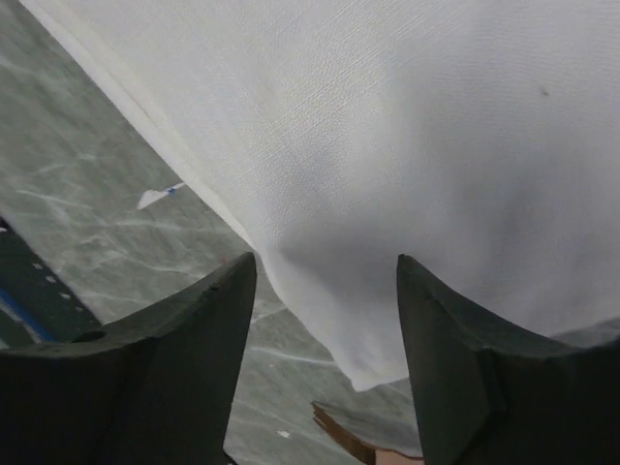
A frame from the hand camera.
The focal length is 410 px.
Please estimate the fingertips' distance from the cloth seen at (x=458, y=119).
The cloth seen at (x=458, y=119) is 2.7 in away.

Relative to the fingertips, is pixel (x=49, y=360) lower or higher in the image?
Pixel (x=49, y=360) is lower in the image.

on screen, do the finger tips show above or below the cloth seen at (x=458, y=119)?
In the picture, the finger tips are below the cloth seen at (x=458, y=119).

